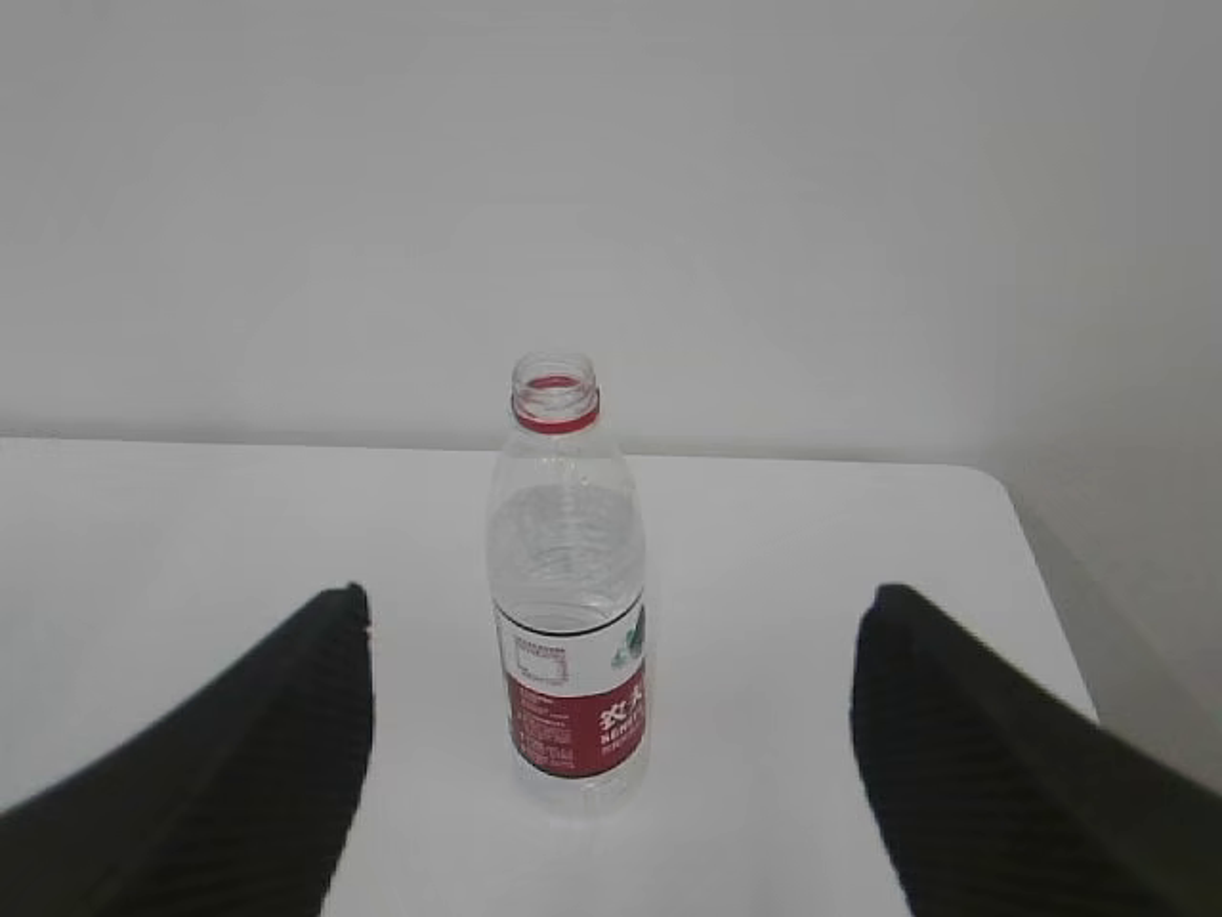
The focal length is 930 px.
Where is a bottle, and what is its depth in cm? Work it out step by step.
Pixel: (566, 533)
Endpoints: (492, 586), (644, 581)
Size in pixels = √((644 - 492)² + (586 - 581)²) = 152 px
Real size ≈ 5.8 cm
Distance from the camera = focal length · real size / size in pixels = 930 · 5.8 / 152 = 35.5 cm
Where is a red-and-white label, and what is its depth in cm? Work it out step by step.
Pixel: (575, 686)
Endpoints: (508, 695), (645, 685)
Size in pixels = √((645 - 508)² + (695 - 685)²) = 137 px
Real size ≈ 5.7 cm
Distance from the camera = focal length · real size / size in pixels = 930 · 5.7 / 137 = 38.7 cm
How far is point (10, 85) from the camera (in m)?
0.534
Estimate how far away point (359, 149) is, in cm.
54.0
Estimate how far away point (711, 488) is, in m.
0.616
